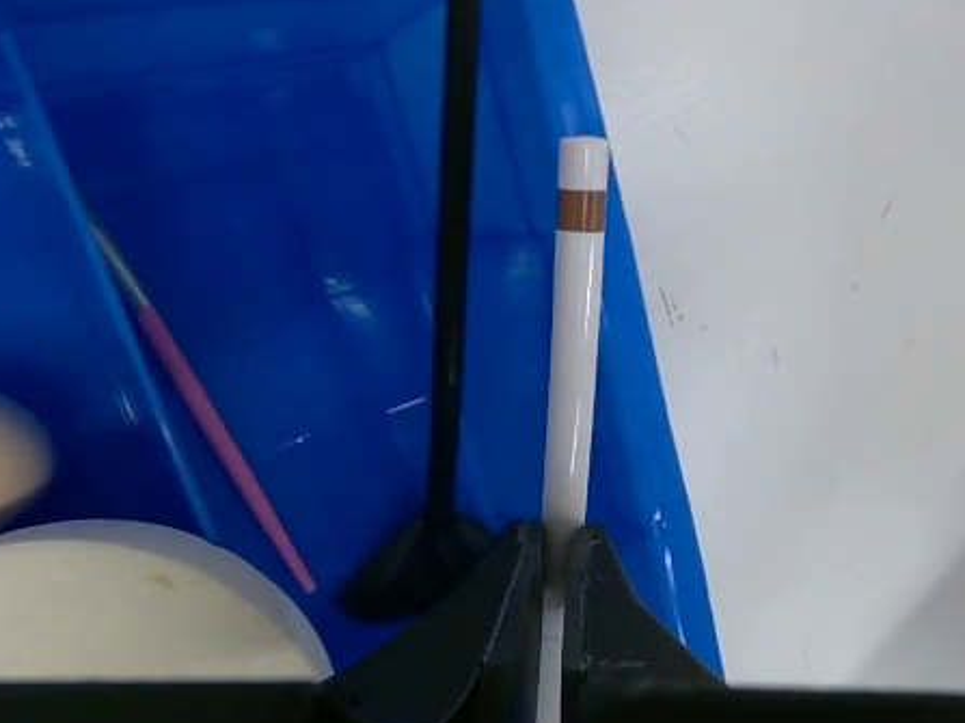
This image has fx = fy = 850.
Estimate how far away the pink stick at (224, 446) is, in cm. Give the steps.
Actual size ≈ 10.1 cm
Edges: (93, 224), (310, 592)
Size in the image = √((310 − 93)² + (592 − 224)²) = 427 px
Depth = focal length × actual size ÷ size in the image = 850 × 10.1 ÷ 427 = 20.1 cm
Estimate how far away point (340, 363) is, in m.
0.22
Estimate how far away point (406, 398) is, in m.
0.23
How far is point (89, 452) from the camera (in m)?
0.19
